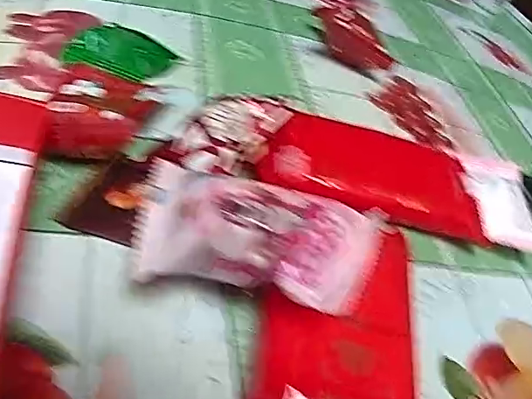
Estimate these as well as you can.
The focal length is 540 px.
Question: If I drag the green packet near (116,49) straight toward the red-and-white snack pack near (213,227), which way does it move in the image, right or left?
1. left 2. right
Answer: 2

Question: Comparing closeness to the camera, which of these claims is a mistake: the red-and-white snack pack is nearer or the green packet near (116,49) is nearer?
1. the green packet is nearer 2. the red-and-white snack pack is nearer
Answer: 1

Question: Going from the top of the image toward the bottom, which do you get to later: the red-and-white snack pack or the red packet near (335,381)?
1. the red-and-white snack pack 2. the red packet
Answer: 2

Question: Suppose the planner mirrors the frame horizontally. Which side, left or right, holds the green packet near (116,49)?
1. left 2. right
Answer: 2

